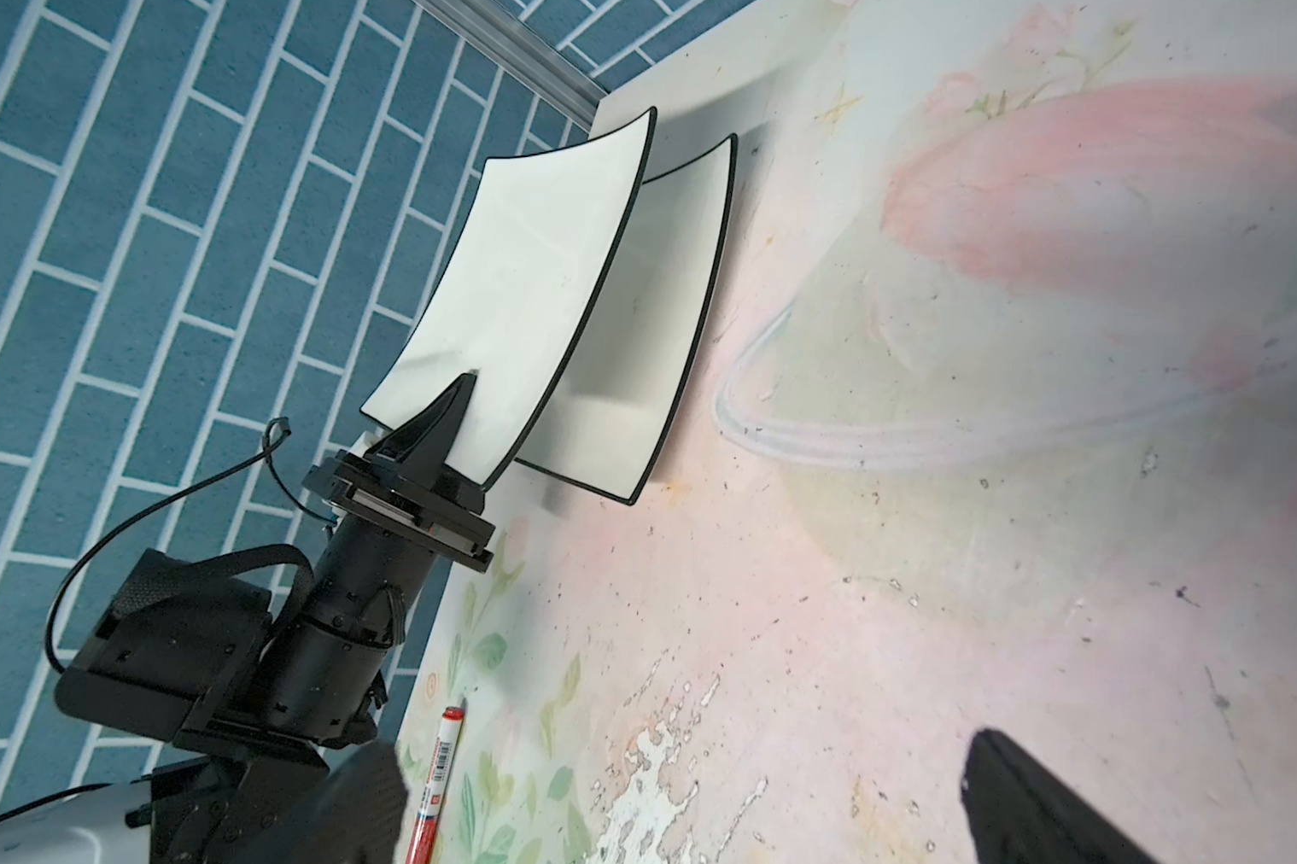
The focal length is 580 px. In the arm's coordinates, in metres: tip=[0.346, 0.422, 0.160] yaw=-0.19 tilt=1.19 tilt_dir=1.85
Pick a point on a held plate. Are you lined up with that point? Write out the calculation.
Held plate: pixel (524, 282)
Going straight down, the gripper lands at: (1021, 769)
Offset right in the image: about -0.185 m
Offset up in the image: about 0.256 m
Image right, in the arm's axes = (cos(yaw), sin(yaw)) = (cos(-0.19), sin(-0.19)) = (0.982, -0.189)
Image up, in the arm's axes = (-sin(yaw), cos(yaw)) = (0.189, 0.982)
Move = offset right * image right + offset up * image up = -0.185 * (0.982, -0.189) + 0.256 * (0.189, 0.982) = (-0.133, 0.286) m
New position = tip + move = (0.346, 0.422) + (-0.133, 0.286) = (0.213, 0.708) m
Length of the move = sqrt((-0.133)^2 + 0.286^2) = 0.315 m
Lined up (within 0.02 m)? 0.315 >= 0.02, so no
